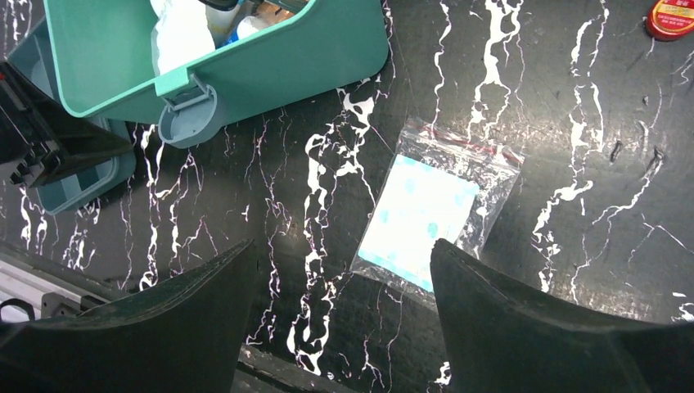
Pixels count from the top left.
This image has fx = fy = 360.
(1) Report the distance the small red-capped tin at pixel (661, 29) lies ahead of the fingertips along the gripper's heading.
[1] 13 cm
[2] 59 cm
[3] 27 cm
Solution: [1] 13 cm
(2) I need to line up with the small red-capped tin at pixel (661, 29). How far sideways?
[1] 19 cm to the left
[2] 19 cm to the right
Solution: [2] 19 cm to the right
